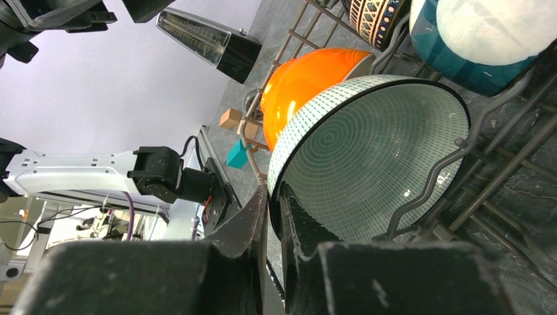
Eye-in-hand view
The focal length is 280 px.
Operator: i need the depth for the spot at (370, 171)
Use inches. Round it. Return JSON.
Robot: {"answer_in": 7}
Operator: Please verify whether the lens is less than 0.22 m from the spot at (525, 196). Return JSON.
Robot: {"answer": true}
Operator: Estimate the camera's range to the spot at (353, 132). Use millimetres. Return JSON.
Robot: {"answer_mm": 166}
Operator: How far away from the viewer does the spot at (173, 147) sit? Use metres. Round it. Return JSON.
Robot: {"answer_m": 0.83}
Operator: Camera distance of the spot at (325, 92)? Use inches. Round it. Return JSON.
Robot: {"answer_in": 5}
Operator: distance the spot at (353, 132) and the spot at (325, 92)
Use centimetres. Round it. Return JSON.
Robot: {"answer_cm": 5}
